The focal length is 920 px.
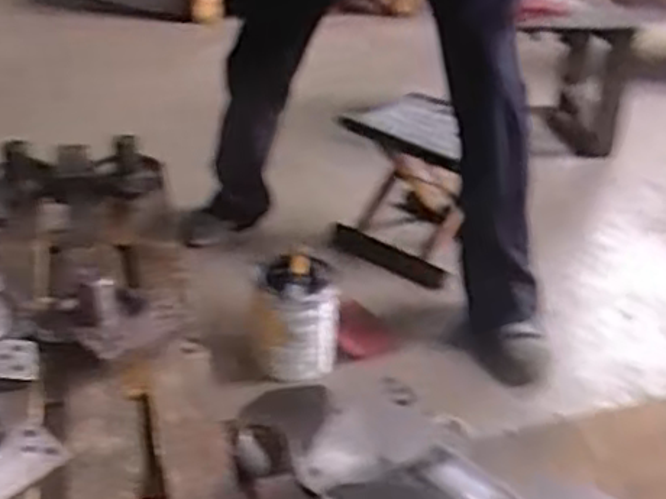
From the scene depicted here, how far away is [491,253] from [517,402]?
247 millimetres

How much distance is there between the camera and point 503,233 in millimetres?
1539

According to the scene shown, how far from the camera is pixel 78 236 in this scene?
1.670m

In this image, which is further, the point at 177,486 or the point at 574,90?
the point at 574,90

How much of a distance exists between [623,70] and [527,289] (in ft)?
3.550

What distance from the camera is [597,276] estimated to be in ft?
5.772

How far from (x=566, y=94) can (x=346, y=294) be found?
115.0 cm

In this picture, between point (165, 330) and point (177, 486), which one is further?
point (165, 330)

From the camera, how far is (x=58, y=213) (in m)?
1.647

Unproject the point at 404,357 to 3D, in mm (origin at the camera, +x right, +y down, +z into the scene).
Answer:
(117, 179, 1495)

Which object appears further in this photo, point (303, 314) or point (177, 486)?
point (303, 314)

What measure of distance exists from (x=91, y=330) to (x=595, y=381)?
2.646ft

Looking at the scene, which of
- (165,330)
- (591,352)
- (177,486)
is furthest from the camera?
(591,352)

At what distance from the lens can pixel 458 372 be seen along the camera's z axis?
149.2 cm

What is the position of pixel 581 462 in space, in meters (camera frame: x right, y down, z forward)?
(0.286, 0.246, 1.048)

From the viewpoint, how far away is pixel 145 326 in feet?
3.919

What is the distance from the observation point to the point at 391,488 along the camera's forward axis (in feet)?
2.842

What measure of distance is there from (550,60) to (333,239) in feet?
3.154

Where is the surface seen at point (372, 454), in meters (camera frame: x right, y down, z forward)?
(0.040, 0.208, 0.914)

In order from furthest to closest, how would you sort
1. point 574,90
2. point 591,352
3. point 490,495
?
point 574,90
point 591,352
point 490,495

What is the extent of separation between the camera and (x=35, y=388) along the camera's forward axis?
112.9 centimetres

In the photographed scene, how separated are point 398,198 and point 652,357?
668mm

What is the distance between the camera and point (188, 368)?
119.8 cm
